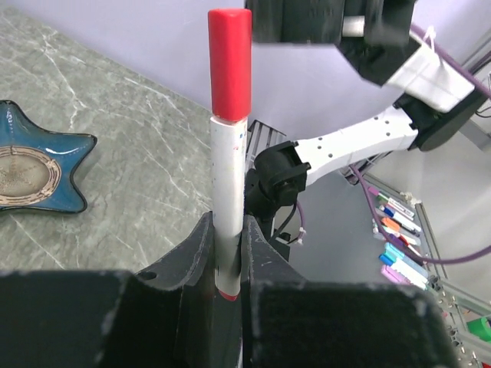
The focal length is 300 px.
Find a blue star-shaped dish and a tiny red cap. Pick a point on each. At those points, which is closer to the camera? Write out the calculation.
Blue star-shaped dish: pixel (40, 159), depth ≈ 43.5 cm
Tiny red cap: pixel (229, 24), depth ≈ 7.8 cm
Depths: 7.8 < 43.5
Closer: tiny red cap
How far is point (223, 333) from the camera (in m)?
0.404
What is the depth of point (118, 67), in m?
0.666
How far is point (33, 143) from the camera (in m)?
0.438
